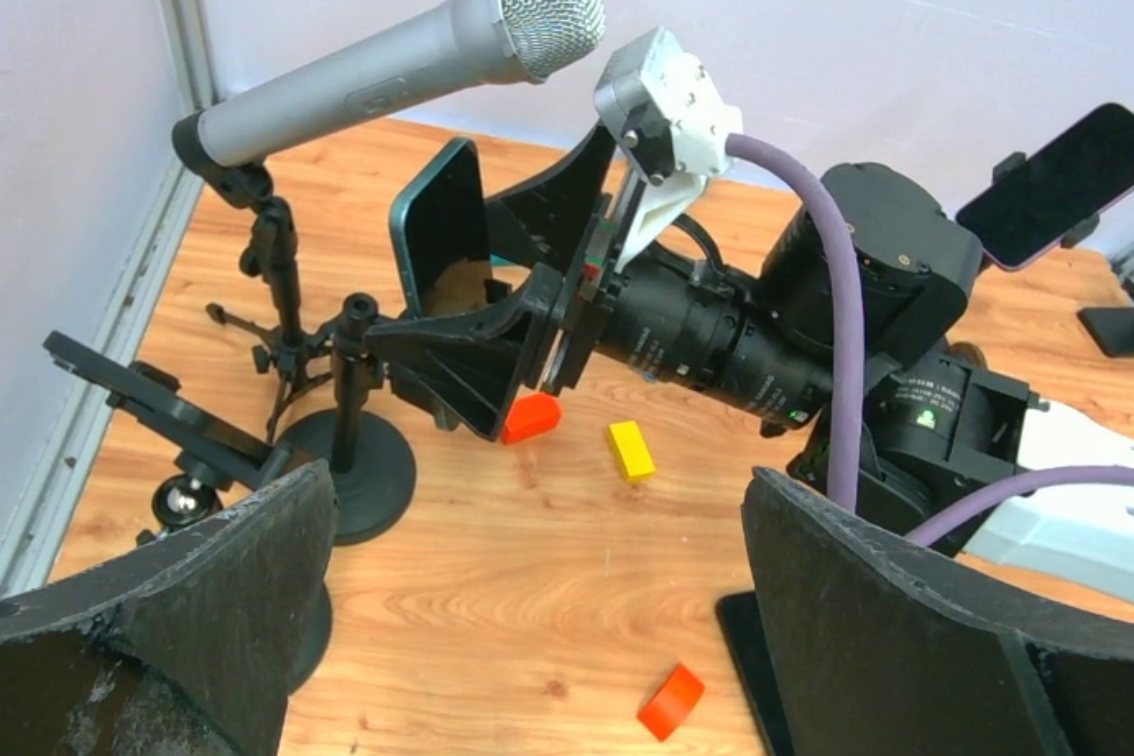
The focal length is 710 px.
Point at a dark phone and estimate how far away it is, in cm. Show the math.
Location: (1100, 158)
Opposite edges: (1042, 149), (1090, 217)
Size in the image = √((1090 − 1042)² + (217 − 149)²) = 83 px
Physical size ≈ 6.8 cm
Distance from the camera = focal length × physical size ÷ size in the image = 710 × 6.8 ÷ 83 = 58.2 cm
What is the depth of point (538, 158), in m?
0.803
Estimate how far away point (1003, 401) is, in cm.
30.1
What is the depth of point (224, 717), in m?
0.096
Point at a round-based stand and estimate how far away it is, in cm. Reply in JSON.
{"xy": [375, 487], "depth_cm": 53.1}
